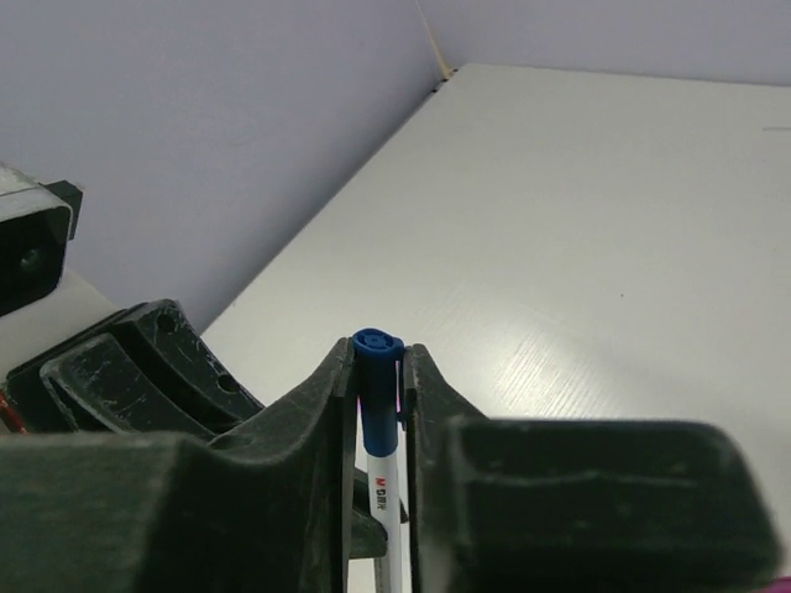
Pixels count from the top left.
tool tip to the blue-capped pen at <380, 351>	16 mm
